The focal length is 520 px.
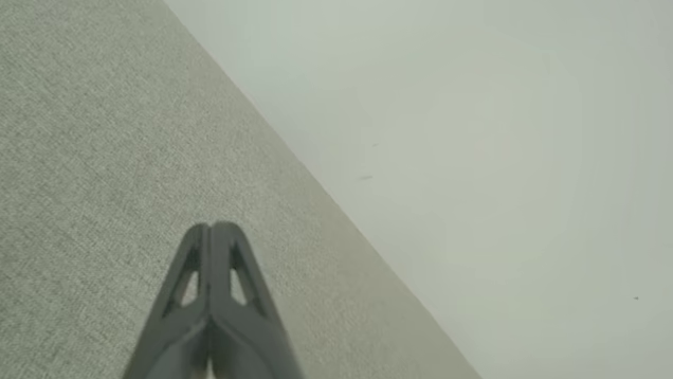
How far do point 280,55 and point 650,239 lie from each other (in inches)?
21.36

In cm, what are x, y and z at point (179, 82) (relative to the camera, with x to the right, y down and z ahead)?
(-10.3, -7.3, 33.5)

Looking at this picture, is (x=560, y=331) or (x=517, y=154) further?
(x=560, y=331)

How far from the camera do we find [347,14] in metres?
0.606

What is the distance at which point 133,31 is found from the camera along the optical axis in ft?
1.047

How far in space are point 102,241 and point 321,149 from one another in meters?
0.500

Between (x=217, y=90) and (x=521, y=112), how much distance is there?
0.415 m

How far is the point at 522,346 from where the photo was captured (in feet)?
2.846

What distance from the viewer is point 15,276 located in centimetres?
15.2

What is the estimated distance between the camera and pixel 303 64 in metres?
0.627

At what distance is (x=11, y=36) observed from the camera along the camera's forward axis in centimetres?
21.0

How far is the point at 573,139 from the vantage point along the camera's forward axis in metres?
0.700

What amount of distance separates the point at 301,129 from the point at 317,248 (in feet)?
1.010

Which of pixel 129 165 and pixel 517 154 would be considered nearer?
pixel 129 165

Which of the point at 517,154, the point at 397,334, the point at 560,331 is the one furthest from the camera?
the point at 560,331

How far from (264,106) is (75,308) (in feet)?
1.643

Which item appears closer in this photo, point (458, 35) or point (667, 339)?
point (458, 35)

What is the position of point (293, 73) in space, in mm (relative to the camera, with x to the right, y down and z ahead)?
(-52, -138, 631)

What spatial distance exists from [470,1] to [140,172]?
48.0cm

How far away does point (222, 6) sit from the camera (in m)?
0.585

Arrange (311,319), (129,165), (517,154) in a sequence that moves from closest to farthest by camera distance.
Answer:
(129,165), (311,319), (517,154)

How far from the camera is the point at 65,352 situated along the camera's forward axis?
155 mm

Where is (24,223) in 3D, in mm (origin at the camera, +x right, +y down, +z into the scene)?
(-110, 12, 165)
